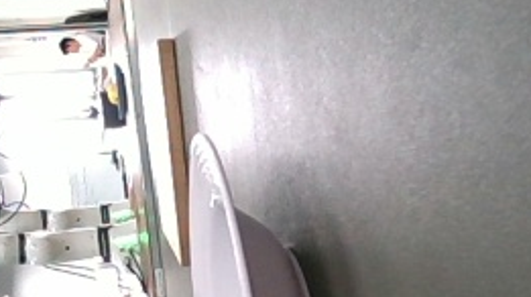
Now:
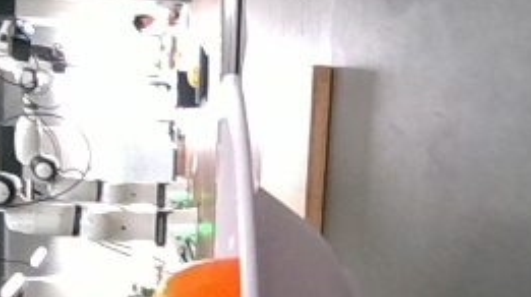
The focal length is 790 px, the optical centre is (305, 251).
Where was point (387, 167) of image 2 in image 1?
[201, 101]
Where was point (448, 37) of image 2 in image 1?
out of view
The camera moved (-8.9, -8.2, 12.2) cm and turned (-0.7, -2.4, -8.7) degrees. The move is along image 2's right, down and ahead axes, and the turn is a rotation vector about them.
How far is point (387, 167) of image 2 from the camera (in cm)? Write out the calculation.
Same point in image 1: (201, 101)
Lens distortion: small
With the camera's turn undone = (201, 101) rotated by (0.7, 2.4, 8.7) degrees = (259, 80)
Shift in x = 259 − 387 = -128 px
Pixels from centre = 259 − 305 = -46 px
Depth = (focal length × move right − pixels from centre × move ahead) / shift = (790 × (-8.9) − (-46) × 12.2) / (-128) = (-7031 − (-561.2)) / (-128) = -6469.8 / (-128) = 50.5 cm
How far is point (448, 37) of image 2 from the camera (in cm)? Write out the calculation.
Same point in image 1: out of view, so can't triangulate
Depth by eye ≈ 40.2 cm
